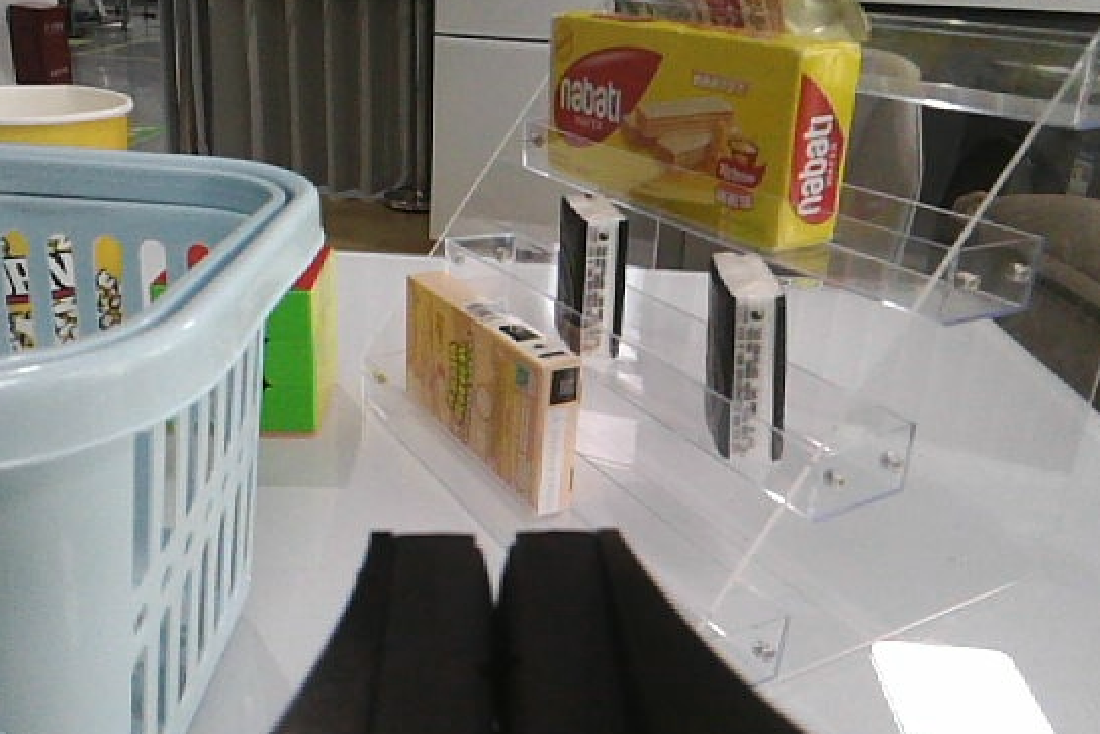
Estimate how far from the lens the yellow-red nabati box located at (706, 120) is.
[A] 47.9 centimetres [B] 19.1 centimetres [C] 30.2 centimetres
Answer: [A]
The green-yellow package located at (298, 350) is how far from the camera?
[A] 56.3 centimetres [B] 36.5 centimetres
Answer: [A]
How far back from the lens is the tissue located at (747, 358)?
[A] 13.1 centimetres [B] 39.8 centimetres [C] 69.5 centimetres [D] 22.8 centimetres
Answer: [B]
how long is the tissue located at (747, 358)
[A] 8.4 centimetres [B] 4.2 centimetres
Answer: [A]
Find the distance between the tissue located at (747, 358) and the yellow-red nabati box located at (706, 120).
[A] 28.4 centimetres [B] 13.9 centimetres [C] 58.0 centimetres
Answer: [B]
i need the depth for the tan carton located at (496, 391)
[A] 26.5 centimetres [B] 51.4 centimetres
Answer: [B]
